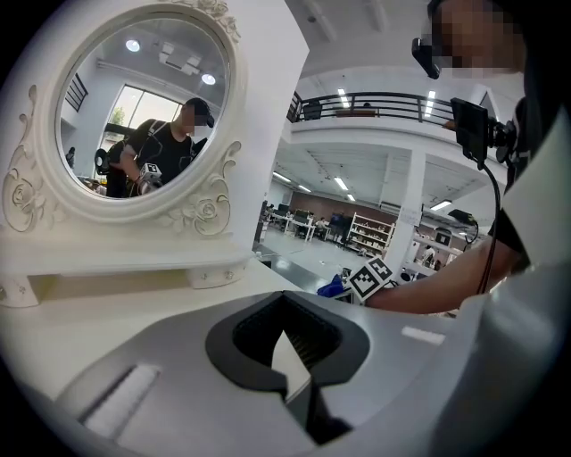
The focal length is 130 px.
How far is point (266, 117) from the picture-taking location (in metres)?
0.44

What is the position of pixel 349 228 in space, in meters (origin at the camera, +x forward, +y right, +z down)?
(5.069, 2.713, 0.103)

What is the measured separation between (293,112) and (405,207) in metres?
3.11

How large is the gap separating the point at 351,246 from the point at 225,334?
6022 millimetres

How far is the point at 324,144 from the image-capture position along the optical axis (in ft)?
7.66

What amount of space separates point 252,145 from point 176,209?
32.7 centimetres

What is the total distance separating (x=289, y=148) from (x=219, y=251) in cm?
334.4

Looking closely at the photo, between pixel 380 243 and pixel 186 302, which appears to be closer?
pixel 186 302

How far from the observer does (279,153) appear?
11.429 feet

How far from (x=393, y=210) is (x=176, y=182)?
6226mm

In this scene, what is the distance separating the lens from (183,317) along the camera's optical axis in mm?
58

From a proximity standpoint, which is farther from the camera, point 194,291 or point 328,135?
point 328,135

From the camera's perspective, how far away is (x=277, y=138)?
21.63 inches

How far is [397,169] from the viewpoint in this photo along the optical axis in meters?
2.38

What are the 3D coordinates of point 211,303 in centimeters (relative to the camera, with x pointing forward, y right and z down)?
(27.5, -16.8, 18.3)

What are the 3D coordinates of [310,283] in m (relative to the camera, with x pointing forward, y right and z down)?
(2.283, 0.510, 1.024)

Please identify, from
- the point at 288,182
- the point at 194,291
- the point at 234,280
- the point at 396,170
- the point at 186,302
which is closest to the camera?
the point at 186,302

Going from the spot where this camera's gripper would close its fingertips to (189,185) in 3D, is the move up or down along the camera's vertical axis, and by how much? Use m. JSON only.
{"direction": "up", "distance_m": 0.161}

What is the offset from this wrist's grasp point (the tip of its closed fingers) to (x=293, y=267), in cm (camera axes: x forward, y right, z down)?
(263.9, 23.3, 80.6)

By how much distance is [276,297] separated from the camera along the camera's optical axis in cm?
9.4

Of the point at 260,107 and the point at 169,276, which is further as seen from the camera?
the point at 260,107

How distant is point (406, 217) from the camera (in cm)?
148.9

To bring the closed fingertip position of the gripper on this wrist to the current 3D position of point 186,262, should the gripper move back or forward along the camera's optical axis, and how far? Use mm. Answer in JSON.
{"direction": "forward", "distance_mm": 142}

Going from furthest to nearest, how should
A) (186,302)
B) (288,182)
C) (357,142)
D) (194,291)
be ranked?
(288,182), (357,142), (194,291), (186,302)

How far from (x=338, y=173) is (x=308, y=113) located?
1985 millimetres

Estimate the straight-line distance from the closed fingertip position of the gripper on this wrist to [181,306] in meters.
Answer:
0.28

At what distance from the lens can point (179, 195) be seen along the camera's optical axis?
0.29 meters
